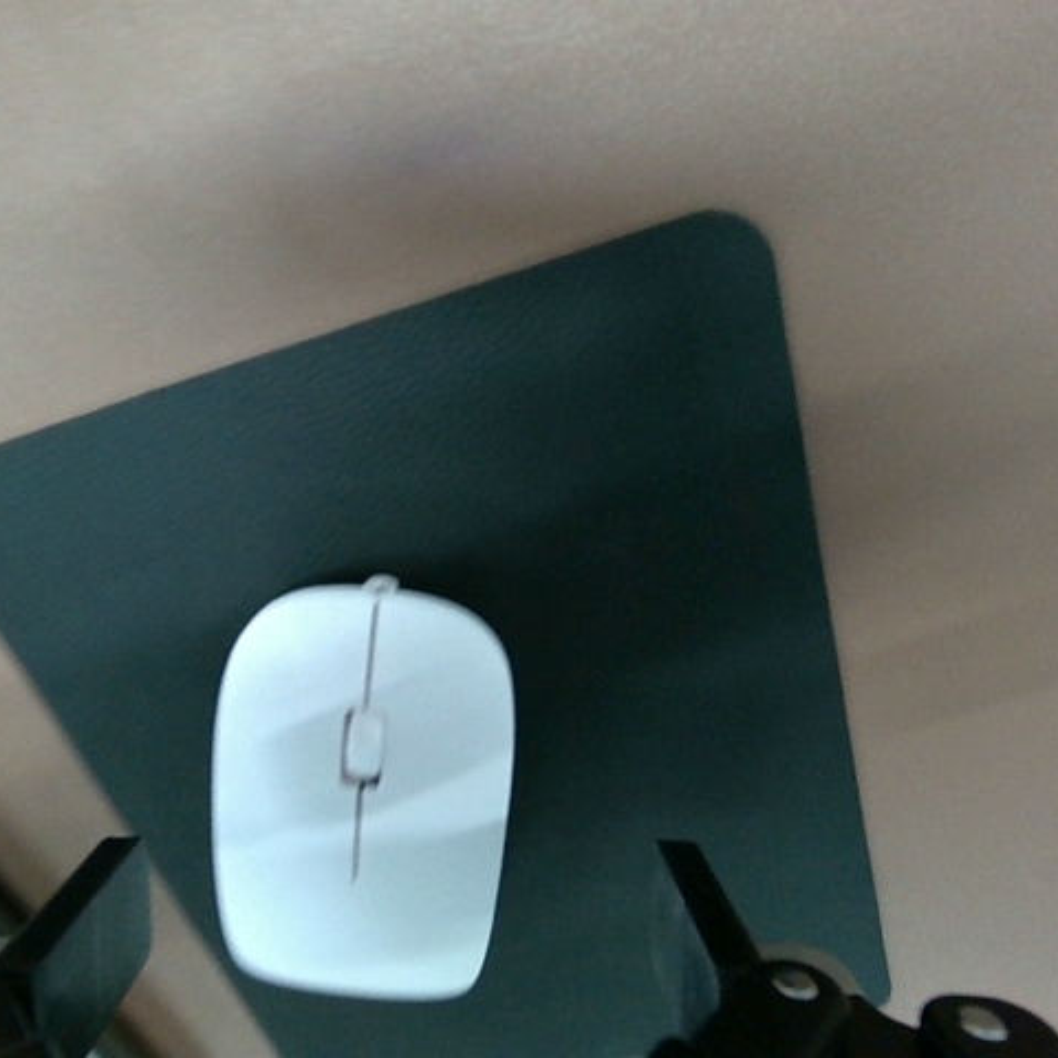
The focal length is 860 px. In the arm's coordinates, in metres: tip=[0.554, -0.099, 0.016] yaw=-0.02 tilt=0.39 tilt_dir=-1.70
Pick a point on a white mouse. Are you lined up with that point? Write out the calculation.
White mouse: at (366, 785)
Where the gripper would land: (407, 826)
Gap right in the picture ≈ -0.007 m
Gap up in the picture ≈ 0.010 m
Picture right, in the arm's axes = (cos(yaw), sin(yaw)) = (cos(-0.02), sin(-0.02)) = (1.000, -0.020)
Picture up, in the arm's axes = (-sin(yaw), cos(yaw)) = (0.020, 1.000)
Move = gap right × picture right + gap up × picture up = -0.007 × (1.000, -0.020) + 0.010 × (0.020, 1.000) = (-0.007, 0.010) m
Target = tip + move = (0.554, -0.099) + (-0.007, 0.010) = (0.547, -0.089) m
Length of the move = √((-0.007)² + 0.010²) = 0.012 m
Lined up (within 0.02 m)? 0.012 < 0.02, so yes
